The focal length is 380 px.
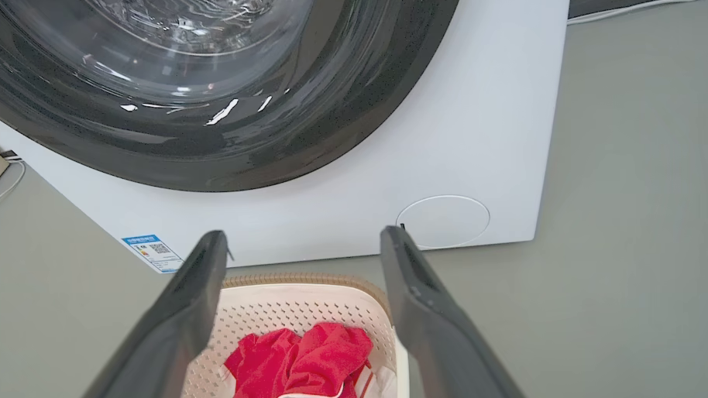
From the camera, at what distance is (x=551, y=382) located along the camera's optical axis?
45.3 cm

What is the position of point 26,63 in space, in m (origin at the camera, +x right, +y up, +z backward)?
(-0.321, 0.133, -0.319)

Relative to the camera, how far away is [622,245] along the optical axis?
527mm

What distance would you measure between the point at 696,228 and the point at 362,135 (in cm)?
45.1

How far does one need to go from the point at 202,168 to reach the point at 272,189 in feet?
0.305

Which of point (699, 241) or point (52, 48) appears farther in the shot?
point (699, 241)

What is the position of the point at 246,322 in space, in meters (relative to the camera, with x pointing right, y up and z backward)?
(-0.141, -0.164, -0.498)

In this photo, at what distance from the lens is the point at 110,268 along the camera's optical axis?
2.196 feet

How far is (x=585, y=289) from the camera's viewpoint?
1.656 ft

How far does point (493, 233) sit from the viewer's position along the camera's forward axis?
21.12 inches

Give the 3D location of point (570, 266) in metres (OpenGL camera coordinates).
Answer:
(0.271, -0.085, -0.525)

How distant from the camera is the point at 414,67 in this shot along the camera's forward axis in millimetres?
312

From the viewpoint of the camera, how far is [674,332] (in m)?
0.458

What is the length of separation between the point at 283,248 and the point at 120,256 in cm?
35.4

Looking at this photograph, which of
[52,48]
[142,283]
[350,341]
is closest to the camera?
[52,48]

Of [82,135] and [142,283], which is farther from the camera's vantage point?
[142,283]

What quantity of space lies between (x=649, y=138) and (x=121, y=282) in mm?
892

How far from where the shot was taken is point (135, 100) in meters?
0.363

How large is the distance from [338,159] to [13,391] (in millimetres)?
688

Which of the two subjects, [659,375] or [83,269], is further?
[83,269]

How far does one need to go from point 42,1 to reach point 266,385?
476mm

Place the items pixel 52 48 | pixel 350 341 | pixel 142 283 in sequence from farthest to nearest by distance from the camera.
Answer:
1. pixel 142 283
2. pixel 350 341
3. pixel 52 48

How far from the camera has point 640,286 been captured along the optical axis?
495 millimetres
